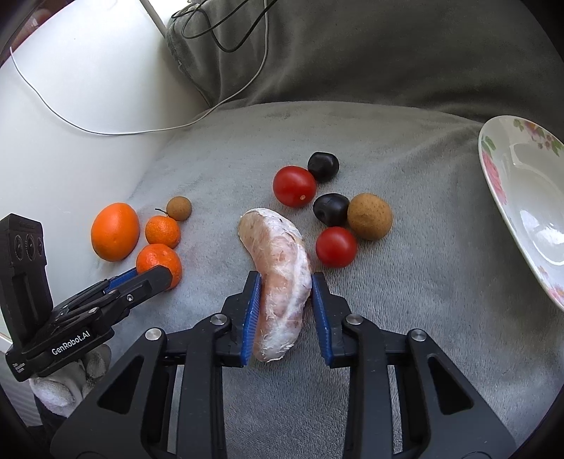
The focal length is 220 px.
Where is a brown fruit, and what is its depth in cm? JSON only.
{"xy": [369, 216], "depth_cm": 11.7}
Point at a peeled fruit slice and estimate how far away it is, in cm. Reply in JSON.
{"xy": [278, 279], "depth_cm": 10.8}
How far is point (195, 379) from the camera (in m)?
0.047
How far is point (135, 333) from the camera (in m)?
0.151
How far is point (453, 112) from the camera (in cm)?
16.8
